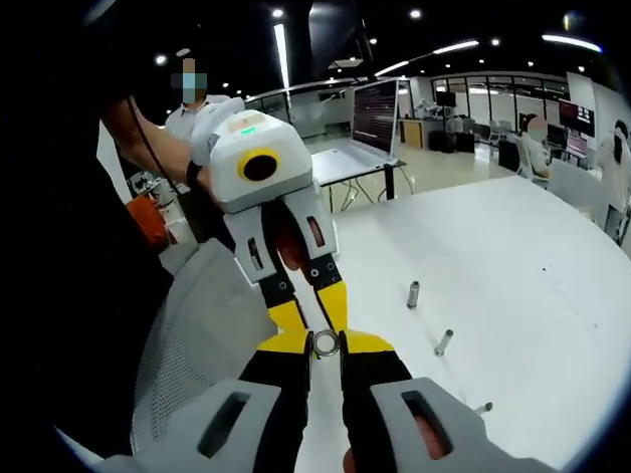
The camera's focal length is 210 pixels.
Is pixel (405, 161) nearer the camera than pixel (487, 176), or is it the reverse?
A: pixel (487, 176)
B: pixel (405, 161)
A
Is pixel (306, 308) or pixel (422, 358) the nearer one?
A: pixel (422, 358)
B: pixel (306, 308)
A
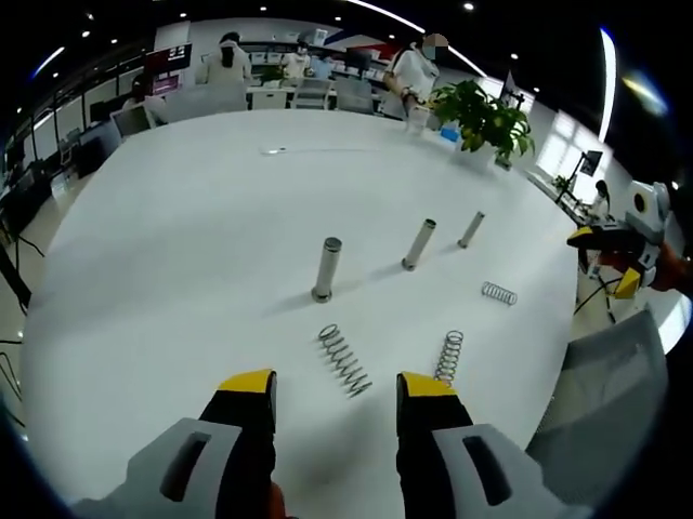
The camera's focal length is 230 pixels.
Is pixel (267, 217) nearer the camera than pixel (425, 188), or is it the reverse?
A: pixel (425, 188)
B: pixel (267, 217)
B
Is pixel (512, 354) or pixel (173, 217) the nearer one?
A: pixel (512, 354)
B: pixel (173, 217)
A
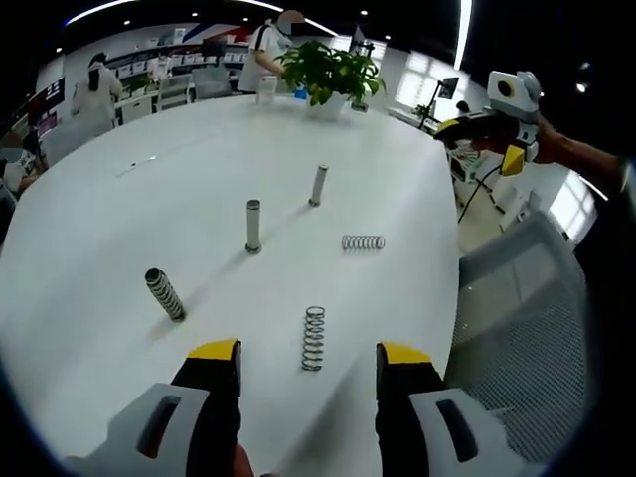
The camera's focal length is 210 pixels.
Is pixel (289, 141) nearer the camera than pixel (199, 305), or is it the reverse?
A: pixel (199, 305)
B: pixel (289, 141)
A
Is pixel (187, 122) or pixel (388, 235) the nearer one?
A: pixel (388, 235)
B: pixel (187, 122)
A
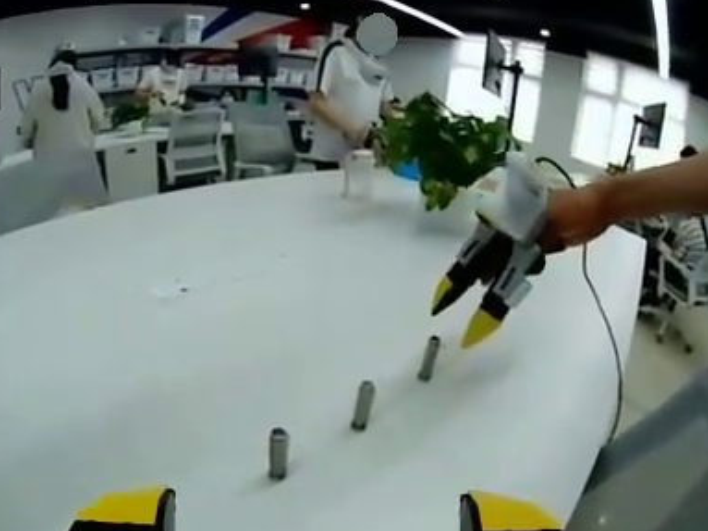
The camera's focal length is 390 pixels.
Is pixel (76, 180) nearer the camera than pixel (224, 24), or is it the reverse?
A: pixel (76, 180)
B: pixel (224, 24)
A
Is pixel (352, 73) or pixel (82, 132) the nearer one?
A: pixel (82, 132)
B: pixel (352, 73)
B
